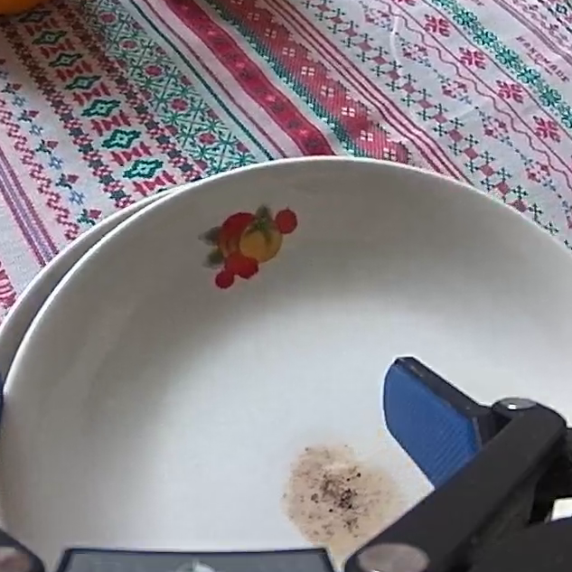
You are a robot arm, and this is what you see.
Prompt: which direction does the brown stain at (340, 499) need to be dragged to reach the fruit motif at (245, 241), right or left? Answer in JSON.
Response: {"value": "left"}

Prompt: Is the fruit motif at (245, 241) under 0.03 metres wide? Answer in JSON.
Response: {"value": true}

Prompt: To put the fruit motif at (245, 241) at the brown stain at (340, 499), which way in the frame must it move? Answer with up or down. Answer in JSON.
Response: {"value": "down"}

